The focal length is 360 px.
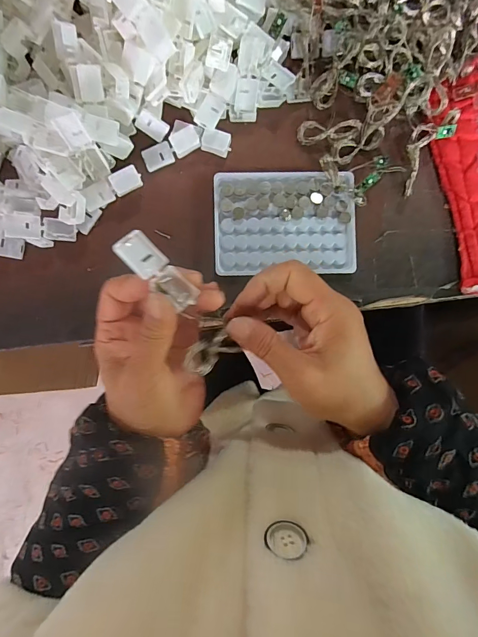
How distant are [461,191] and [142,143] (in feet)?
0.986

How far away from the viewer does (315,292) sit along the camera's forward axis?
0.227m

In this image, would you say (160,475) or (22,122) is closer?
(160,475)

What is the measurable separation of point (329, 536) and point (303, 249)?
0.233 metres

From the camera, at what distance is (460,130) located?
34.0 centimetres

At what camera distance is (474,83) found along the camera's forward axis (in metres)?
0.338

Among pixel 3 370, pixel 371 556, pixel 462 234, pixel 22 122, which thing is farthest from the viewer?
pixel 3 370

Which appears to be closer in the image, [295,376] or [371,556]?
[371,556]

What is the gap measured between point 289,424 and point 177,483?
0.346ft

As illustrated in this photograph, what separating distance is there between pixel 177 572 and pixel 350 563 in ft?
0.302

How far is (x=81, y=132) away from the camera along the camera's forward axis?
0.956ft

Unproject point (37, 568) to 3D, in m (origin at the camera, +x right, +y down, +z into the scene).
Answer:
(-0.151, 0.188, 0.272)

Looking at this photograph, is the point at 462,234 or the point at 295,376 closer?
the point at 295,376

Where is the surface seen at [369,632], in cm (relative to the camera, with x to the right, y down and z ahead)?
(5.7, 13.7, 15.9)

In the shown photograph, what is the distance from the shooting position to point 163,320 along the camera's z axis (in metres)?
0.226

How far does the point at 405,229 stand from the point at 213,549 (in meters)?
0.310

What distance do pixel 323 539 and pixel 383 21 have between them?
39.0 centimetres

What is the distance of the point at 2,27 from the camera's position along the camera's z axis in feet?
0.991

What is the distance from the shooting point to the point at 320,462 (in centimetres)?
24.7

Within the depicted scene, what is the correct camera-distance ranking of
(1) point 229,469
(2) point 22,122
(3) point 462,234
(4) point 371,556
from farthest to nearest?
(3) point 462,234 → (2) point 22,122 → (1) point 229,469 → (4) point 371,556

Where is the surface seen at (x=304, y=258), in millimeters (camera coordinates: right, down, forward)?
(61, -57, 341)

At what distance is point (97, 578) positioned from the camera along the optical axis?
0.201 metres

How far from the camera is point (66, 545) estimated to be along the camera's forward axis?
0.262 metres
